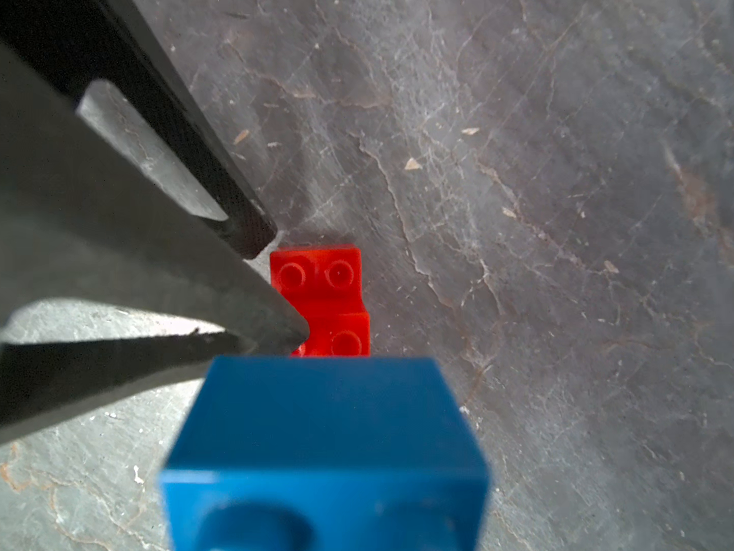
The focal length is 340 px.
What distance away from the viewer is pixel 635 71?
0.469 feet

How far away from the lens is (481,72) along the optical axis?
0.134 m

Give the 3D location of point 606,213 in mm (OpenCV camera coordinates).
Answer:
(93, -23, 150)

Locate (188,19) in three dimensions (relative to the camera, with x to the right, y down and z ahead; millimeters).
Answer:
(-65, -87, 115)

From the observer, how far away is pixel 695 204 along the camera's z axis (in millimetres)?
154

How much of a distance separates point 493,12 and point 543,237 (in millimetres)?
80

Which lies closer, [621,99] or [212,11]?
[212,11]

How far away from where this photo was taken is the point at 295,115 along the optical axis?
126 millimetres

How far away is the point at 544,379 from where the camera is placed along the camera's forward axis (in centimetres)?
15.7

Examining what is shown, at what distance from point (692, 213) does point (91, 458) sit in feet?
0.872

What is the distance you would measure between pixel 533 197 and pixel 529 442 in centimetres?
9.8

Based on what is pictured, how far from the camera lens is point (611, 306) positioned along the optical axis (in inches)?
6.15

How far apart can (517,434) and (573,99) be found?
0.419ft

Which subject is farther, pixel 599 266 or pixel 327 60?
pixel 599 266

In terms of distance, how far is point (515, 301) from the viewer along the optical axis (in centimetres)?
15.0

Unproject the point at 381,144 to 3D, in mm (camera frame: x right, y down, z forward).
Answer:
(5, -47, 132)

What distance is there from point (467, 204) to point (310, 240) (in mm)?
63

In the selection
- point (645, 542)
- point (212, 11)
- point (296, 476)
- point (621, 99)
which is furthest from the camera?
point (645, 542)

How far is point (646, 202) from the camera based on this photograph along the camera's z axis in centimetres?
15.1

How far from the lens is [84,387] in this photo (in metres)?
0.058

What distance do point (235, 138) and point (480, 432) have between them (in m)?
0.152

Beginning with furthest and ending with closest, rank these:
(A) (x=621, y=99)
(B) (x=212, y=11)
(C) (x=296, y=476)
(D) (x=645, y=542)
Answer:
(D) (x=645, y=542), (A) (x=621, y=99), (B) (x=212, y=11), (C) (x=296, y=476)

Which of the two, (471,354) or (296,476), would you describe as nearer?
(296,476)
